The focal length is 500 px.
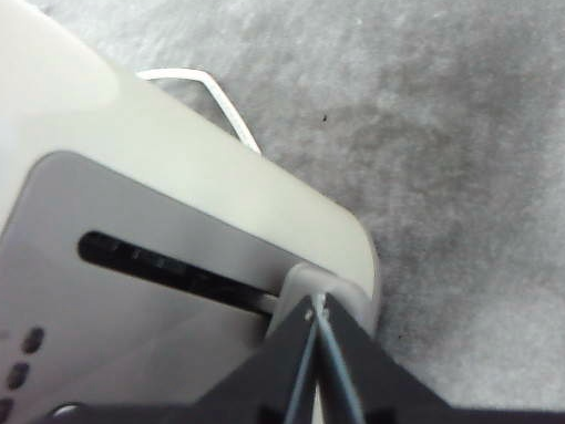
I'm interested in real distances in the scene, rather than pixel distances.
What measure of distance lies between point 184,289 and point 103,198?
3.5cm

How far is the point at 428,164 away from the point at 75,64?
0.15 metres

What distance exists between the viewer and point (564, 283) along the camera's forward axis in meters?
0.17

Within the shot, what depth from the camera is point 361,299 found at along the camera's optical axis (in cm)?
15.1

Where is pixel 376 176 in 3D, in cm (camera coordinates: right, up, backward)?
(4.6, 1.7, -24.1)

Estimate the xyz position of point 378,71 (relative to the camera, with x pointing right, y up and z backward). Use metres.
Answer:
(0.052, 0.077, -0.270)

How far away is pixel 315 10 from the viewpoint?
32.9 centimetres

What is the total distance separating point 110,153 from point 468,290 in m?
0.14

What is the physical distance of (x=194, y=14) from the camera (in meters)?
0.44

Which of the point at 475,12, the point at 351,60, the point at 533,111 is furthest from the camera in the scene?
the point at 351,60

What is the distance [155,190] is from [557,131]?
0.509 ft

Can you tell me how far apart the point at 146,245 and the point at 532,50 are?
18.4cm

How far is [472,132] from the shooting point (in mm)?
215

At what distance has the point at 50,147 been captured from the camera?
10.8cm

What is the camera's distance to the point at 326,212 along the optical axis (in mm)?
190

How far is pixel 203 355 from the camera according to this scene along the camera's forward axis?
13.9 centimetres

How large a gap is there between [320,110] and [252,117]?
5.7 centimetres

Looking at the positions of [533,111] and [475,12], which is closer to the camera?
[533,111]

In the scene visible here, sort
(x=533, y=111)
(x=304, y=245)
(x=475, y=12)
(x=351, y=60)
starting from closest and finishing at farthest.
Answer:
(x=304, y=245)
(x=533, y=111)
(x=475, y=12)
(x=351, y=60)

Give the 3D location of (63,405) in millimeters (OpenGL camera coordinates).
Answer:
(-48, -42, -113)

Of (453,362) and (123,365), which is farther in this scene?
(453,362)

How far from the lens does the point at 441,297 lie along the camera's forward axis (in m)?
0.19

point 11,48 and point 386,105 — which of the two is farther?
point 386,105
